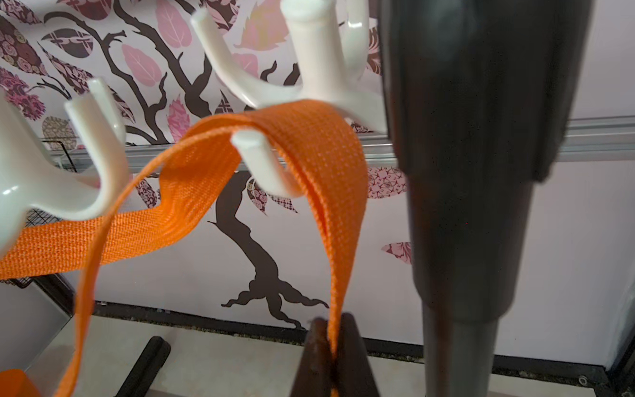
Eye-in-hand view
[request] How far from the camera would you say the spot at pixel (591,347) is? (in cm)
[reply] about 54.1 cm
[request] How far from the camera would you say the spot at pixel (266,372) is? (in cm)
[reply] about 66.1 cm
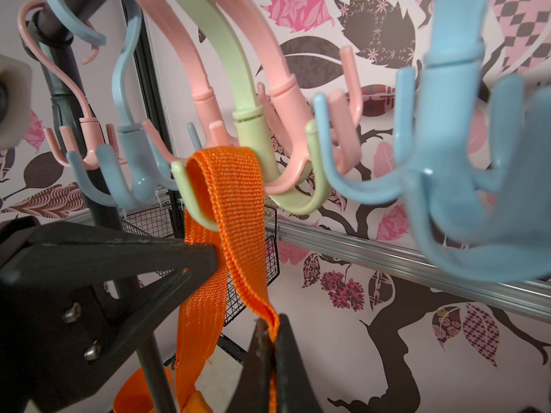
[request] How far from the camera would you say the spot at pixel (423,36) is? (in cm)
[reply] about 25.5 cm
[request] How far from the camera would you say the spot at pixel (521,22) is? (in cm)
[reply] about 21.3 cm
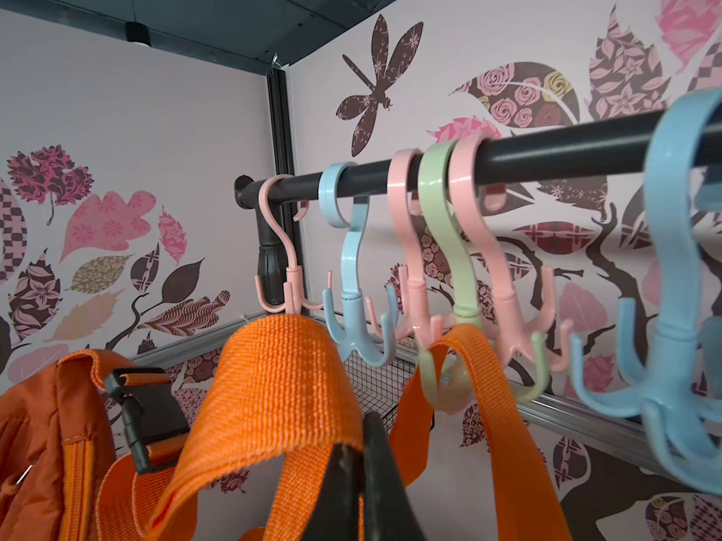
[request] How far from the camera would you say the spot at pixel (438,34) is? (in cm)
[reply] about 40.7 cm
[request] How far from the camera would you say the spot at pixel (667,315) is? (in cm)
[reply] about 11.2 cm
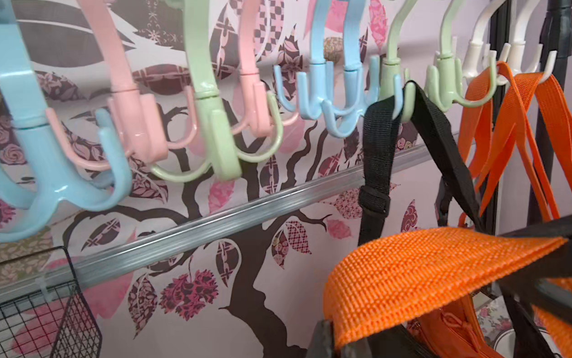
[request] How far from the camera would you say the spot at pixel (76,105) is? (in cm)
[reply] about 40.2 cm
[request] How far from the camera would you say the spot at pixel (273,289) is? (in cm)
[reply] about 59.8 cm
